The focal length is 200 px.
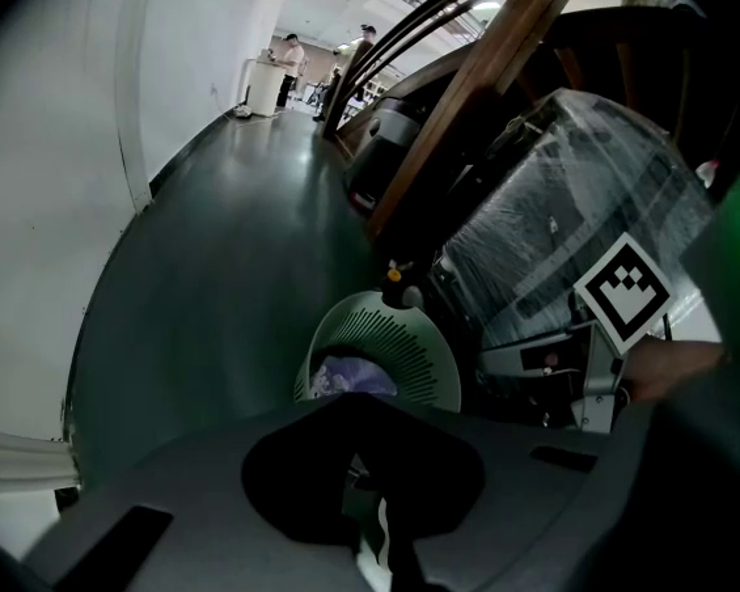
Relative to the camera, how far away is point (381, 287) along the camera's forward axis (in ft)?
2.83

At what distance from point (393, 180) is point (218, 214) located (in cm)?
85.6

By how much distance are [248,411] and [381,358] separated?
1.332ft

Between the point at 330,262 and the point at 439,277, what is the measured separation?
451 millimetres

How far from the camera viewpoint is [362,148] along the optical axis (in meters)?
1.14

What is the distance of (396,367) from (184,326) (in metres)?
0.64

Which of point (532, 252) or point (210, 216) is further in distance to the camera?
point (210, 216)

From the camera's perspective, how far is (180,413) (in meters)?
0.32

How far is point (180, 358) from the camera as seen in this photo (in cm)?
38.3

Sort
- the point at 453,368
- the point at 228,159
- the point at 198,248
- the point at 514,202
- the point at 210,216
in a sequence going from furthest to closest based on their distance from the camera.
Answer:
the point at 228,159 → the point at 210,216 → the point at 198,248 → the point at 514,202 → the point at 453,368

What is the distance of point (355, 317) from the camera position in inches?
18.87

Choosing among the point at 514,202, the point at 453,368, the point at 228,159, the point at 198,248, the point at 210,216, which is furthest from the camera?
the point at 228,159

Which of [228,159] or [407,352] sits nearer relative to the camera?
[407,352]

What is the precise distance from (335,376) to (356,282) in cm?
44.7

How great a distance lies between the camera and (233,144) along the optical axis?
3.701 ft

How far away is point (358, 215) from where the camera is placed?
119.2 cm

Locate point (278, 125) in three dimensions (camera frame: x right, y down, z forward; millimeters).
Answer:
(-1057, -2090, 1800)

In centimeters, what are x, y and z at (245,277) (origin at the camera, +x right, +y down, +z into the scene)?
(-43.4, -6.8, 61.3)

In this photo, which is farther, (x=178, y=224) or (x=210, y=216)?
(x=210, y=216)

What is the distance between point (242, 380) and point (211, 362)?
10.3cm

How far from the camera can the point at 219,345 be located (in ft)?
1.50

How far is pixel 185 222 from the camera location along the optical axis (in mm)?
600

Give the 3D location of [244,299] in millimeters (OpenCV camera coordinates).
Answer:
(-407, 10, 568)
